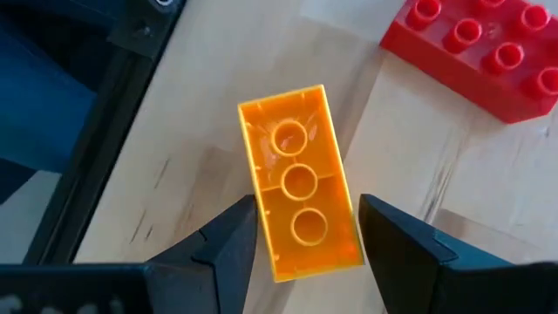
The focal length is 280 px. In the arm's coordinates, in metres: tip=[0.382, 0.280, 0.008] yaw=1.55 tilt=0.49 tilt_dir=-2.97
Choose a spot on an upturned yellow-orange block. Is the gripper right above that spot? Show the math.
Upturned yellow-orange block: at (299, 182)
Where the gripper would land: (311, 205)
Gap right in the image ≈ -0.004 m
Gap up in the image ≈ 0.008 m
Image right, in the arm's axes = (cos(yaw), sin(yaw)) = (cos(1.55), sin(1.55)) = (0.021, 1.000)
Image up, in the arm's axes = (-sin(yaw), cos(yaw)) = (-1.000, 0.021)
Move = gap right × image right + gap up × image up = -0.004 × (0.021, 1.000) + 0.008 × (-1.000, 0.021) = (-0.008, -0.004) m
Goal = tip + move = (0.382, 0.280) + (-0.008, -0.004) = (0.374, 0.276) m
Distance to move = √((-0.008)² + (-0.004)²) = 0.009 m
Lined up (within 0.02 m)? 0.009 < 0.02, so yes
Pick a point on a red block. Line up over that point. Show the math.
Red block: at (486, 48)
Where the gripper would land: (311, 205)
Gap right in the image ≈ 0.063 m
Gap up in the image ≈ 0.056 m
Image right, in the arm's axes = (cos(yaw), sin(yaw)) = (cos(1.55), sin(1.55)) = (0.021, 1.000)
Image up, in the arm's axes = (-sin(yaw), cos(yaw)) = (-1.000, 0.021)
Move = gap right × image right + gap up × image up = 0.063 × (0.021, 1.000) + 0.056 × (-1.000, 0.021) = (-0.055, 0.064) m
Goal = tip + move = (0.382, 0.280) + (-0.055, 0.064) = (0.327, 0.344) m
Distance to move = √((-0.055)² + 0.064²) = 0.084 m
Lined up before moving (within 0.02 m)? 0.084 ≥ 0.02, so no
